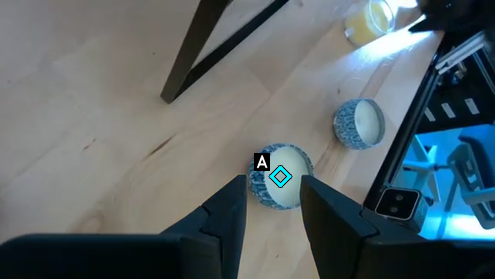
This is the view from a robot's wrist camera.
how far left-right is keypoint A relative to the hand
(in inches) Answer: right: 0.7
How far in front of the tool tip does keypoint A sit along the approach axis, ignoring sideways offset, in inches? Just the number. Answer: 4.4
